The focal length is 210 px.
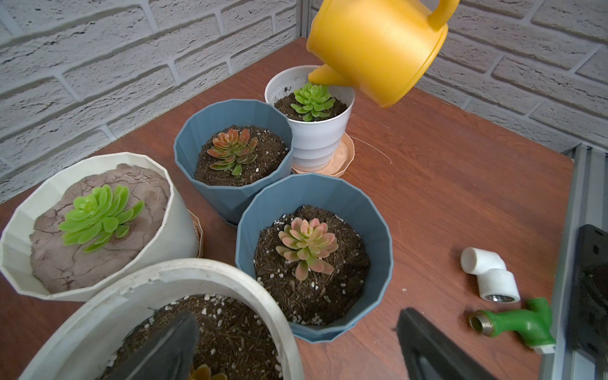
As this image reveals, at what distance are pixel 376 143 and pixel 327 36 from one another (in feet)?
0.81

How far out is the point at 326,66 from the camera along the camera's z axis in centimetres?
26.9

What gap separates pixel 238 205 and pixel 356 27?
0.681 ft

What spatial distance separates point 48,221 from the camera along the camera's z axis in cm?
20.8

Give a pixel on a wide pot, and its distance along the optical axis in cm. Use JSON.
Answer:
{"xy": [197, 273], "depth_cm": 15.7}

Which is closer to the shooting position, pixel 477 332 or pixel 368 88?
pixel 368 88

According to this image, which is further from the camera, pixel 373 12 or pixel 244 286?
pixel 373 12

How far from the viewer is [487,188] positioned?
1.246 feet

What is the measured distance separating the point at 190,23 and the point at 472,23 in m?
0.57

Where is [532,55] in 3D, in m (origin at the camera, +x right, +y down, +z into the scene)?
(0.452, -0.255, 0.412)

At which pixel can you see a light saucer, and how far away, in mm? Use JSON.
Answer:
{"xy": [339, 166], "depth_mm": 384}

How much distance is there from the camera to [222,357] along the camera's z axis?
167 millimetres

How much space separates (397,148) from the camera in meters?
0.42

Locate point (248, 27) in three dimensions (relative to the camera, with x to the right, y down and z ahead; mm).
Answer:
(-129, -400, 539)

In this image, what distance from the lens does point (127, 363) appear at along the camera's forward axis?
0.07 metres

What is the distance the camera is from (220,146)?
263 mm

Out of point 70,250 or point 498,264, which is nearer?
point 70,250

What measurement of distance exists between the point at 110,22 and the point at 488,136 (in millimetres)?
729

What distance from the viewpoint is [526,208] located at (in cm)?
36.1
